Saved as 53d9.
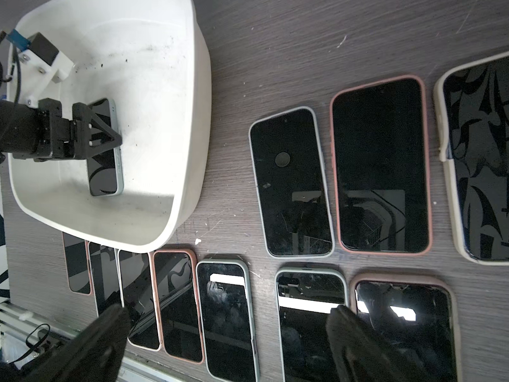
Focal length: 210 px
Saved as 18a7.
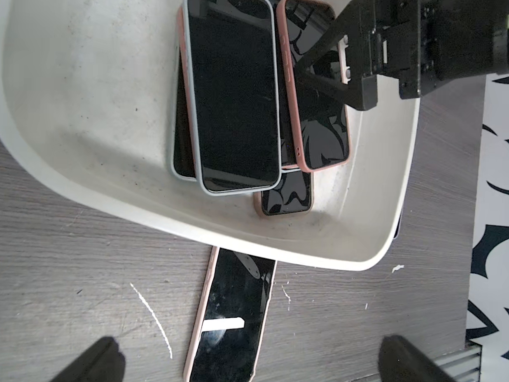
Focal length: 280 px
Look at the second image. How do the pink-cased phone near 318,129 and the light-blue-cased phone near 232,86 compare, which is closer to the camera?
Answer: The light-blue-cased phone
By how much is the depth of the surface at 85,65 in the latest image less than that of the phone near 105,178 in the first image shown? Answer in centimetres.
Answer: 13.0 centimetres
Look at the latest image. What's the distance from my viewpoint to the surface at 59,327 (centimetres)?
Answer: Approximately 19.7 centimetres
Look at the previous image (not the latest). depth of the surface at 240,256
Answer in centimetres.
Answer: Approximately 27.3 centimetres
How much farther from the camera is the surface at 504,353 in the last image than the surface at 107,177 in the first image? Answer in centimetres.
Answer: 25.4 centimetres
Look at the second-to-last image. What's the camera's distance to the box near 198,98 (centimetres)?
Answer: Approximately 20.7 centimetres
